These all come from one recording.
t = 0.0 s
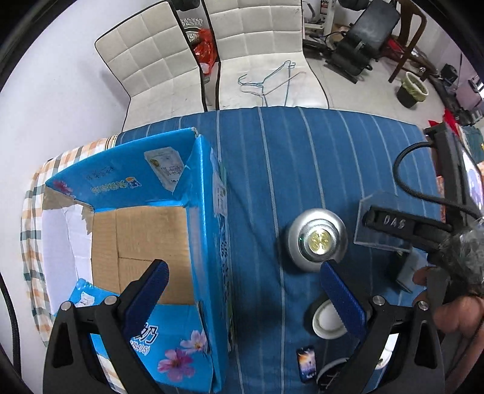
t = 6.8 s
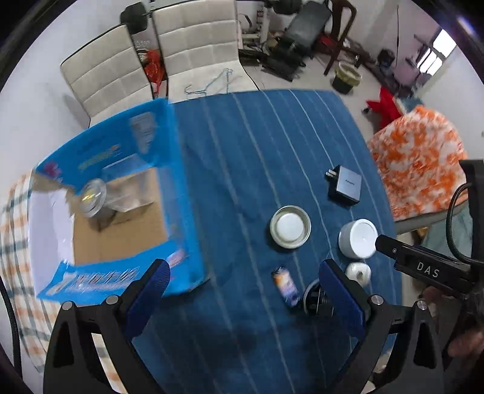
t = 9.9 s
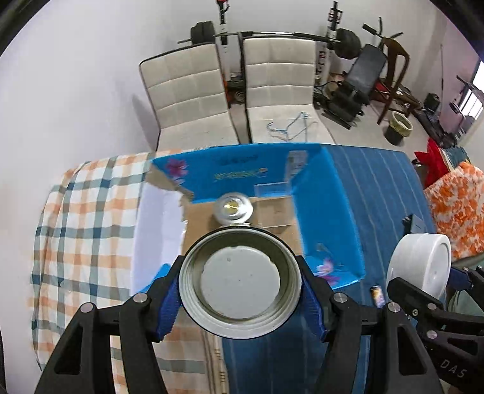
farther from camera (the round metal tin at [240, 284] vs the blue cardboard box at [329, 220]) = the blue cardboard box
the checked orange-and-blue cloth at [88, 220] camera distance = 38.2 centimetres
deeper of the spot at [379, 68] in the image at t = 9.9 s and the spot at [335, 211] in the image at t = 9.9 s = the spot at [379, 68] in the image at t = 9.9 s
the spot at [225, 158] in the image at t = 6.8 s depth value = 32.1 centimetres
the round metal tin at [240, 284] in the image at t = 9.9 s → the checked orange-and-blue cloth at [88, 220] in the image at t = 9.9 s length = 48.9 centimetres
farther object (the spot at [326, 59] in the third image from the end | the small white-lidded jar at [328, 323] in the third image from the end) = the spot at [326, 59] in the third image from the end
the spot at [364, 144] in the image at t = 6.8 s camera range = 35.2 centimetres
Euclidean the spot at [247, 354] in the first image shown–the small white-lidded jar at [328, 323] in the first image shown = 12.2 centimetres
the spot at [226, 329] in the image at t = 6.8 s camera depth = 25.2 centimetres
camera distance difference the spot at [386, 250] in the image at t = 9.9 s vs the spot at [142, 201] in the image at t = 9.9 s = 4.7 centimetres
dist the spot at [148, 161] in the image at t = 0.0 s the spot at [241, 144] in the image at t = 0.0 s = 13.1 centimetres
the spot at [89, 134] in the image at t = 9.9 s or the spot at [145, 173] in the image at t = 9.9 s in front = the spot at [145, 173] in the image at t = 9.9 s
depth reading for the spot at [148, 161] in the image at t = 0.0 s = 17.2 centimetres
